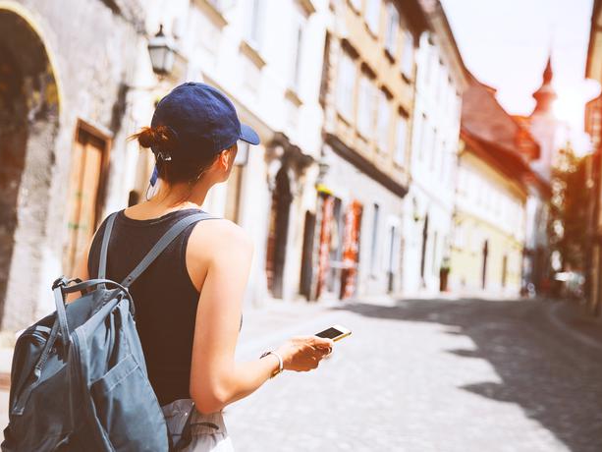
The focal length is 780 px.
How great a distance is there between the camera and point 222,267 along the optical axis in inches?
60.6

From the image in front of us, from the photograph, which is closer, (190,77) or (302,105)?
(190,77)

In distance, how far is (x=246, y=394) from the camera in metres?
1.66

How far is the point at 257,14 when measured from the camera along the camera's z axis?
40.9 feet

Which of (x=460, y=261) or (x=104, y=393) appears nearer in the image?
(x=104, y=393)

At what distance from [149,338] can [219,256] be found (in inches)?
9.8

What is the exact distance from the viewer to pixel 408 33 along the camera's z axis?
81.0ft

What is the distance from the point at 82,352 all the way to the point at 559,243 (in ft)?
149

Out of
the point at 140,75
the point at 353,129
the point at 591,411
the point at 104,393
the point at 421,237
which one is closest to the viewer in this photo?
the point at 104,393

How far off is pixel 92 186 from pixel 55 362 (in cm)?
738

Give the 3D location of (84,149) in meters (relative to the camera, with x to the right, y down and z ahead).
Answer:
(-2.29, -0.81, 8.29)

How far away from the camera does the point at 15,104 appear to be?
24.3 feet

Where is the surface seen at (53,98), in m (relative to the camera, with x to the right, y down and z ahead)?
(-2.35, -1.21, 7.42)

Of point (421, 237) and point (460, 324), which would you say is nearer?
point (460, 324)

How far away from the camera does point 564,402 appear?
7382 millimetres

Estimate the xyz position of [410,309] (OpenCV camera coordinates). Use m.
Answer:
(2.60, 1.96, 18.48)

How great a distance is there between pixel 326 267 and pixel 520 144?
41.2 m

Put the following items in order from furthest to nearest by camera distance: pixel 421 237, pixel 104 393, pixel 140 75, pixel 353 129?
pixel 421 237 > pixel 353 129 > pixel 140 75 > pixel 104 393

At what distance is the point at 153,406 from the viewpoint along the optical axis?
1508 mm

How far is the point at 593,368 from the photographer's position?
10.4 metres

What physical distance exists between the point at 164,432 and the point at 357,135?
19270mm

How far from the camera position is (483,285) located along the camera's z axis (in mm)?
42763

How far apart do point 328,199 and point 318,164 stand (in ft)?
4.52
